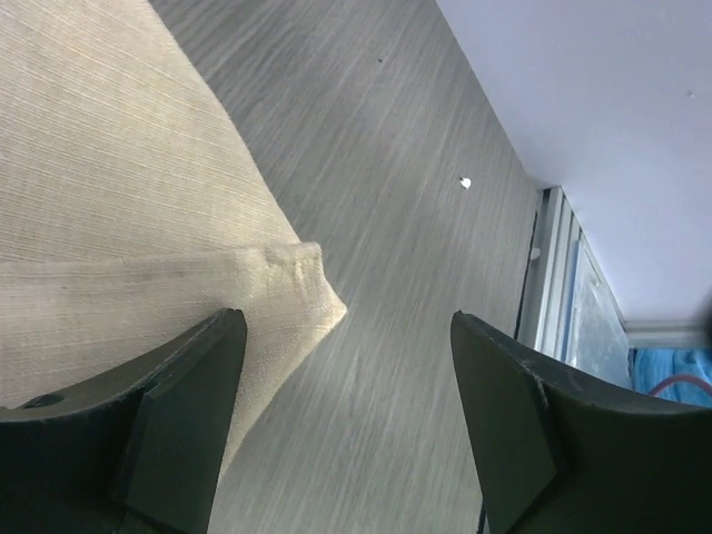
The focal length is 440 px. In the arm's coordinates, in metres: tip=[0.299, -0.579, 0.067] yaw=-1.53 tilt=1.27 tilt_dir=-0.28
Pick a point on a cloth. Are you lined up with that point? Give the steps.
Cloth: at (145, 223)
Going straight down, the gripper lands at: (286, 331)
Offset right in the image ≈ -0.058 m
Offset up in the image ≈ 0.030 m
Image right, in the arm's axes = (cos(yaw), sin(yaw)) = (cos(-1.53), sin(-1.53)) = (0.041, -0.999)
Image up, in the arm's axes = (-sin(yaw), cos(yaw)) = (0.999, 0.041)
Move = offset right × image right + offset up × image up = -0.058 × (0.041, -0.999) + 0.030 × (0.999, 0.041) = (0.028, 0.059) m
Target = tip + move = (0.299, -0.579) + (0.028, 0.059) = (0.327, -0.520) m
Distance to move = √(0.028² + 0.059²) = 0.065 m
Lined up (within 0.02 m)? 0.065 ≥ 0.02, so no
